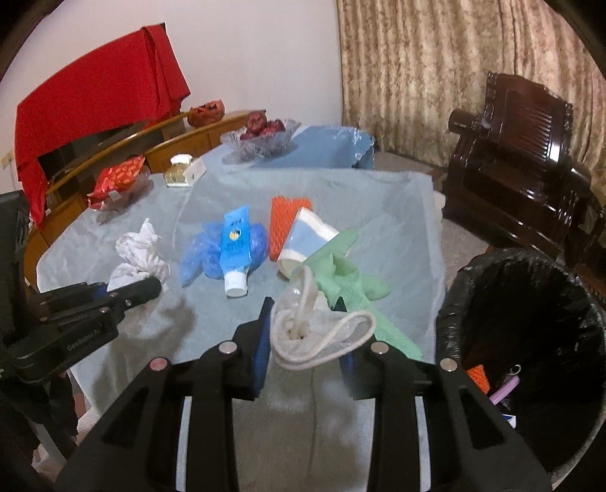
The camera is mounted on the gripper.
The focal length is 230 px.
What's the camera depth reading for the green glove at (349, 280) (millimeters)? A rough figure will do. Answer in JSON. Answer: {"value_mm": 146}
Estimate the distance between the camera and the surface at (275, 367). Give it in millimeters. A rough figure will do. Answer in JSON. Answer: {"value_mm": 205}
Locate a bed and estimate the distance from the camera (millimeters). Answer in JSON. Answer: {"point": null, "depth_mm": null}
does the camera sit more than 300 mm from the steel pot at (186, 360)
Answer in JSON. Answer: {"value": null}
how far between the surface at (268, 251) and the blue tube at (235, 246)
Give it in millimeters. A rough figure will do. Answer in JSON. Answer: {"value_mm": 47}
Quick one: depth of the surface at (501, 234) (millimeters)? A rough figure will do. Answer in JSON. Answer: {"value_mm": 907}
